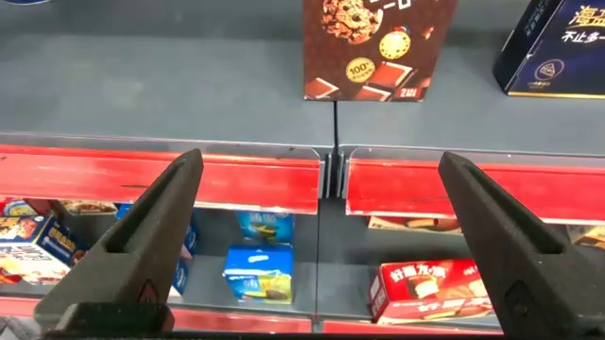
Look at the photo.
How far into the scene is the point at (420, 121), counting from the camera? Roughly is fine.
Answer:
23 cm
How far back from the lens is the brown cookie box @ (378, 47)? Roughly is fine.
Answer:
21 cm
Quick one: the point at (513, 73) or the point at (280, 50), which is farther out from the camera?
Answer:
the point at (280, 50)
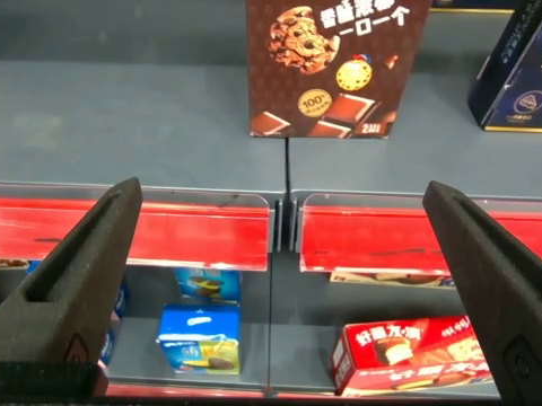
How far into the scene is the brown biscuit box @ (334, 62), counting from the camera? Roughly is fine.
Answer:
21 cm
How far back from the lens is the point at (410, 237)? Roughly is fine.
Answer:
22 cm
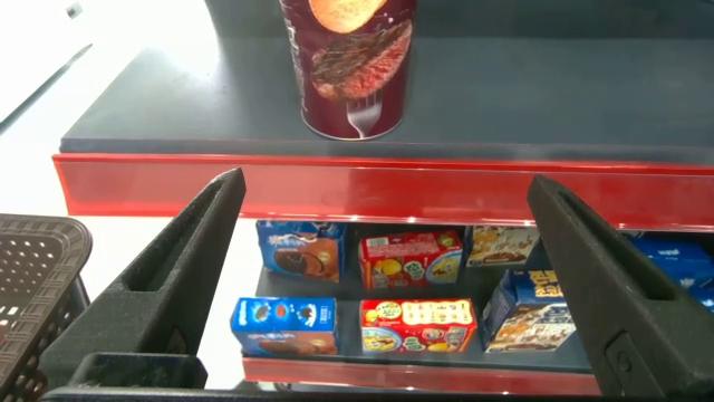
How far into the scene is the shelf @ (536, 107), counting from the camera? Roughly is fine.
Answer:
21 cm
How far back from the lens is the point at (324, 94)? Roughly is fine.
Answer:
18 cm
